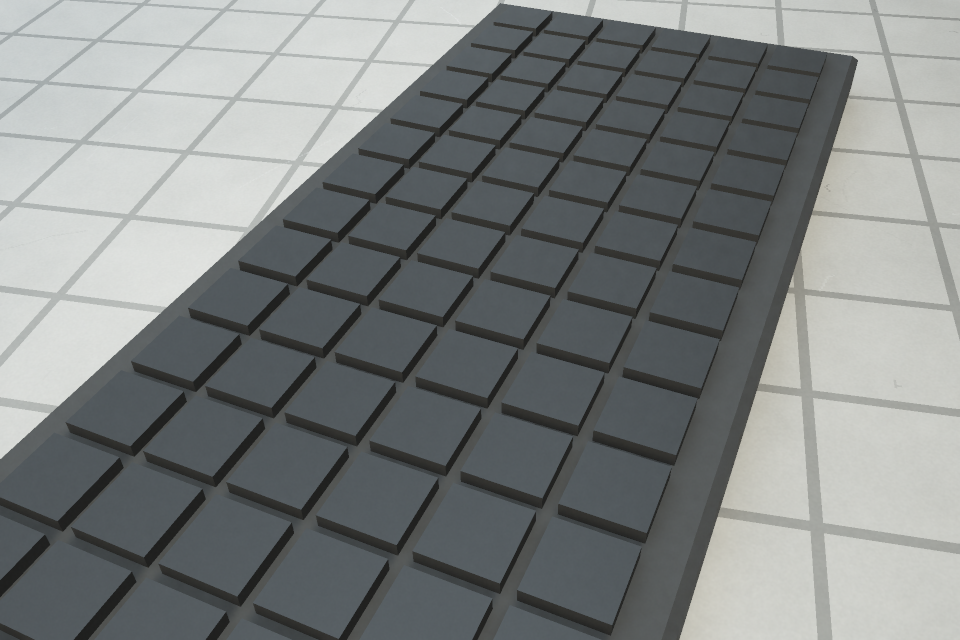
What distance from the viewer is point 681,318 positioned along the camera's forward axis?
0.656ft

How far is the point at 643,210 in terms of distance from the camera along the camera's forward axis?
232mm

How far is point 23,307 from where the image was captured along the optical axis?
9.25 inches

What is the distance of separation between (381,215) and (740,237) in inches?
3.50

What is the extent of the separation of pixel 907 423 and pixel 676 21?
217 mm

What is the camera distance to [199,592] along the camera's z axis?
15.4 centimetres

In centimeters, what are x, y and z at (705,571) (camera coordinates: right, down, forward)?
(4.2, 4.6, 17.1)

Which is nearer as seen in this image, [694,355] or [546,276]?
[694,355]

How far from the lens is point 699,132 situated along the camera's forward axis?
262 mm

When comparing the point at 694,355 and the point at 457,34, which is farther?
the point at 457,34

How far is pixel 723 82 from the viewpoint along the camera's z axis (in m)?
0.285

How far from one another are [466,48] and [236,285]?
137mm

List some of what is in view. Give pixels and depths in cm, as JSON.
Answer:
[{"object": "keyboard", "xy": [450, 362], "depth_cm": 19.1}]

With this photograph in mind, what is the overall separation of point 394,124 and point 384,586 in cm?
15.7

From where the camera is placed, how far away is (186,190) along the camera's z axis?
0.905ft

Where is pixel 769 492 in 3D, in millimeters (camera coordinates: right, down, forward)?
(58, 34, 185)

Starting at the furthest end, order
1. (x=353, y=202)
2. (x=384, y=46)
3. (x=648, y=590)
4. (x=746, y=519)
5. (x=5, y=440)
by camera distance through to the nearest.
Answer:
(x=384, y=46) > (x=353, y=202) > (x=5, y=440) > (x=746, y=519) > (x=648, y=590)

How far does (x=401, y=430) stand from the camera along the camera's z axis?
176 mm
